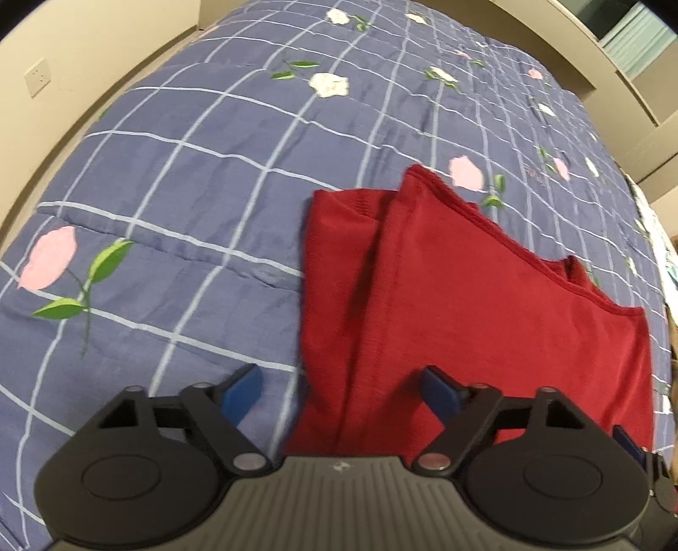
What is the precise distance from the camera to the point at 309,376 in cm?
15.8

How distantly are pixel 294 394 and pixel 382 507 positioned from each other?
0.394 feet

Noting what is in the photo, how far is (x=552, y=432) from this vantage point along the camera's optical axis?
6.2 centimetres

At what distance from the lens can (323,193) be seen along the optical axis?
0.19 metres

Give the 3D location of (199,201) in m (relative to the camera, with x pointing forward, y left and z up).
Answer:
(0.180, 0.091, 0.059)

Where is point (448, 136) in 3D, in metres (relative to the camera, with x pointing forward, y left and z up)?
(0.304, -0.117, 0.174)

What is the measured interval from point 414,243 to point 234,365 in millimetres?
127

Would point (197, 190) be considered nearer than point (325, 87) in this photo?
Yes

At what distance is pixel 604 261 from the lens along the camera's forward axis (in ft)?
1.14

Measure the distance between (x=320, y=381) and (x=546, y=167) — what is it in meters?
0.47

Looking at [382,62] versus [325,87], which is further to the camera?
[382,62]

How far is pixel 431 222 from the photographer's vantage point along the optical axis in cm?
20.1

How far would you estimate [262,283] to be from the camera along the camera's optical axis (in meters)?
0.18

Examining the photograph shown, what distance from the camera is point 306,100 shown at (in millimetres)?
249

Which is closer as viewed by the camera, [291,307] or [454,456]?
[454,456]

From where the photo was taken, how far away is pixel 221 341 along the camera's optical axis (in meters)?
0.16

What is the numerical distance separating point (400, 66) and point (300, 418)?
43.2 centimetres

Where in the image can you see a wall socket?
(37, 77)
